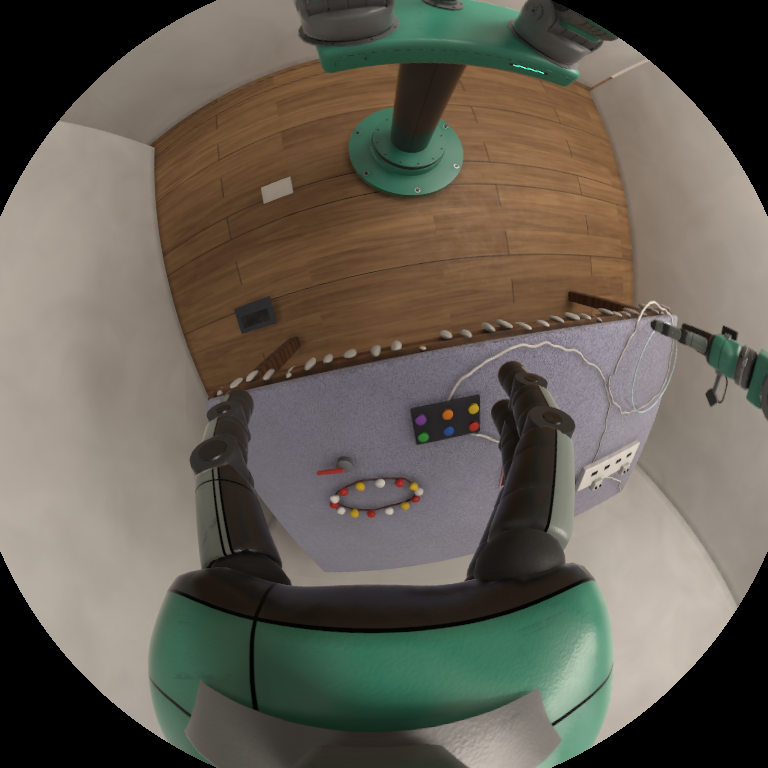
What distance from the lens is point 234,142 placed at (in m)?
0.724

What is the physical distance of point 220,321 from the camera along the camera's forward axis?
1.162 metres

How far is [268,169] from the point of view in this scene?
83.6 centimetres

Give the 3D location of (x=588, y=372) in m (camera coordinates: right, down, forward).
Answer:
(0.590, -0.033, 0.561)

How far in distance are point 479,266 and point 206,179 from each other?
5.119 ft

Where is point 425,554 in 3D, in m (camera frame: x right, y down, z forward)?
(0.179, 0.735, 0.907)

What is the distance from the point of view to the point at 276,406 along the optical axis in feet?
1.884

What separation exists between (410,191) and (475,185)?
347 millimetres

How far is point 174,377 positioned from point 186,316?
1.198ft

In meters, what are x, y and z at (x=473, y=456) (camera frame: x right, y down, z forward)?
(0.252, 0.204, 0.661)

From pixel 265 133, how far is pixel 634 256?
7.917 feet

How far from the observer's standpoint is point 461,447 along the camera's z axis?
0.644m

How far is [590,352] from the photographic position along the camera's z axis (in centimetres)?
53.5

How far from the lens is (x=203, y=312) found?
113.0 cm

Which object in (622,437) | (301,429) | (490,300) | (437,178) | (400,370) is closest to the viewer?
(400,370)

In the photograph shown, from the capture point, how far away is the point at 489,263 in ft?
3.569

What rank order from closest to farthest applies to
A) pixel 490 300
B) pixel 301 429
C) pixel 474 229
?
pixel 301 429 < pixel 474 229 < pixel 490 300

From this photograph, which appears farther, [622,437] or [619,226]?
[619,226]

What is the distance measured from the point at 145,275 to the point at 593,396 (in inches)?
80.98

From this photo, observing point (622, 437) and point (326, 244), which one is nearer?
point (622, 437)

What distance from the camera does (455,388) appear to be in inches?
21.94

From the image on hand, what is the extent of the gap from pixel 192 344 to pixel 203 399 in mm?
349

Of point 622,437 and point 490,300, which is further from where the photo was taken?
point 490,300
